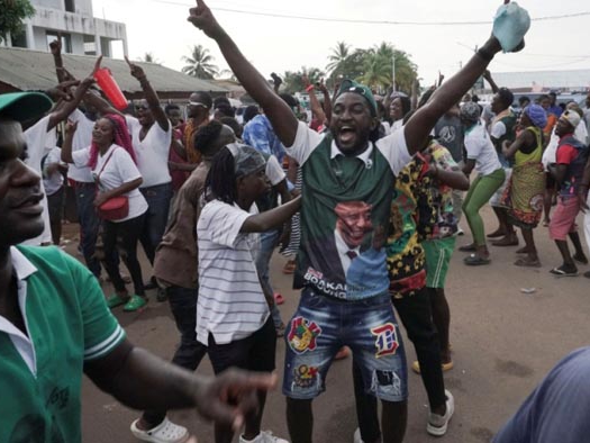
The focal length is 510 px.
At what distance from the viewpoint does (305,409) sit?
7.81 feet

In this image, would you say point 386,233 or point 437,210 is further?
point 437,210

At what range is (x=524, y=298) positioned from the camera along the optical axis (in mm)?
4913

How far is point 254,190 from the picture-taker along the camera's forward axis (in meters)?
2.58

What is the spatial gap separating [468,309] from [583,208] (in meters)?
1.84

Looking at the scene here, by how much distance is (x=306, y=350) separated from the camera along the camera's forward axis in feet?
7.59

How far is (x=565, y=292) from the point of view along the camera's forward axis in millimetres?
4995

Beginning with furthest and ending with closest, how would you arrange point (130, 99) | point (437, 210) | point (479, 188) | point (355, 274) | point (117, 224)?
point (130, 99), point (479, 188), point (117, 224), point (437, 210), point (355, 274)

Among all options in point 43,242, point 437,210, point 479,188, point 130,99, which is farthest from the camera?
point 130,99

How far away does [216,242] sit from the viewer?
2474 millimetres

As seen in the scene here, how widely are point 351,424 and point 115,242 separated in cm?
294

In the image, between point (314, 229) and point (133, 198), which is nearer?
point (314, 229)

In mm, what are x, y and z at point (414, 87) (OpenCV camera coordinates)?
(1145, -1291, 4912)

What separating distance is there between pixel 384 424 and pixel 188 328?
1219 mm

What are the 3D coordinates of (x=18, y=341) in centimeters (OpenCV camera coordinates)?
(-58, 25, 110)

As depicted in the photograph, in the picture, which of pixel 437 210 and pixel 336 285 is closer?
pixel 336 285

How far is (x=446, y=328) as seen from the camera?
3543 millimetres

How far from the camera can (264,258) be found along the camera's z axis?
391 cm

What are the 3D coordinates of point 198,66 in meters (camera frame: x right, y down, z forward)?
(-10.82, -17.34, 58.01)

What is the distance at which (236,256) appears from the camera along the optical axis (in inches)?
98.9

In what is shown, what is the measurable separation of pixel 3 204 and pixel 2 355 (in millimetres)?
312

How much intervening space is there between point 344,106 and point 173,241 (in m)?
1.29

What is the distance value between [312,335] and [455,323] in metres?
2.52
